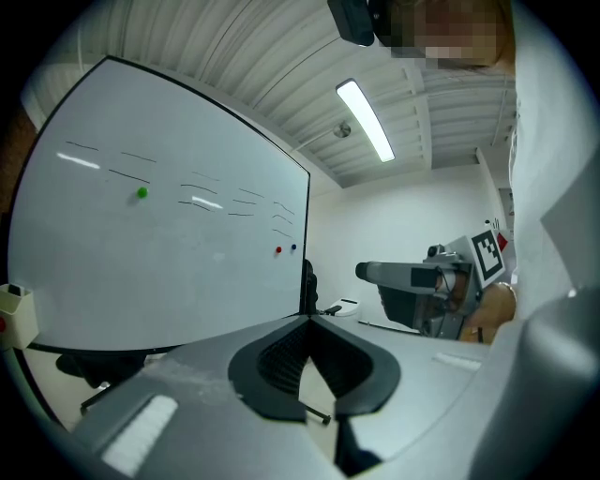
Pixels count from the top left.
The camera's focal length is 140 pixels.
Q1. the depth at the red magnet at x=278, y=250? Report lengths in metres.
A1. 0.633m

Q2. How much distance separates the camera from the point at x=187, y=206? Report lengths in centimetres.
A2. 34.1cm

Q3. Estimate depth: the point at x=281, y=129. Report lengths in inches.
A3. 60.5in

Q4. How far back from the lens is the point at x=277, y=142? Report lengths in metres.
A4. 1.567m

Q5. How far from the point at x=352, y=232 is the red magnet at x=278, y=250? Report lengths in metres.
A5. 2.055m

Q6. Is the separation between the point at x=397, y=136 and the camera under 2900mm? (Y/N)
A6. Y

